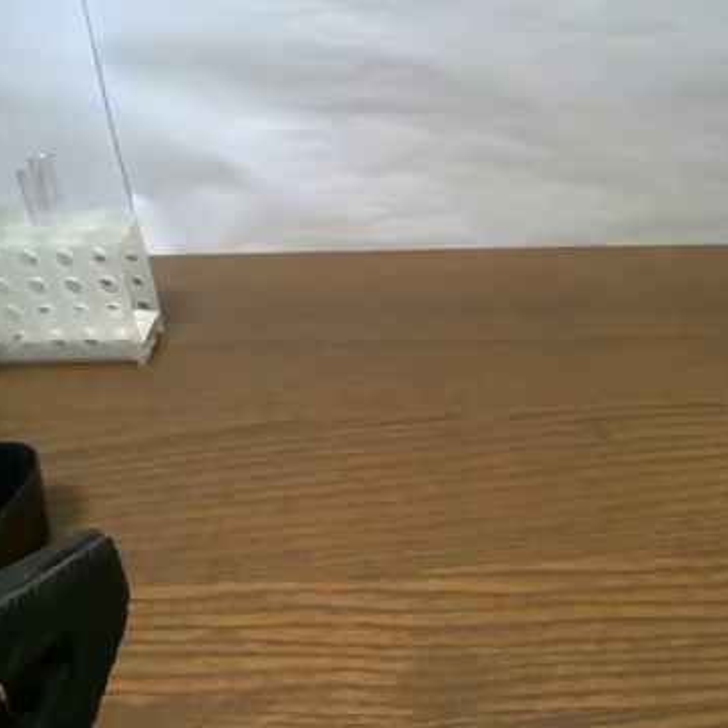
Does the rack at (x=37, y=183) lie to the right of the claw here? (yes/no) no
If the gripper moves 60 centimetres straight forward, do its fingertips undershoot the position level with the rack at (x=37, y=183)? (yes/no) no
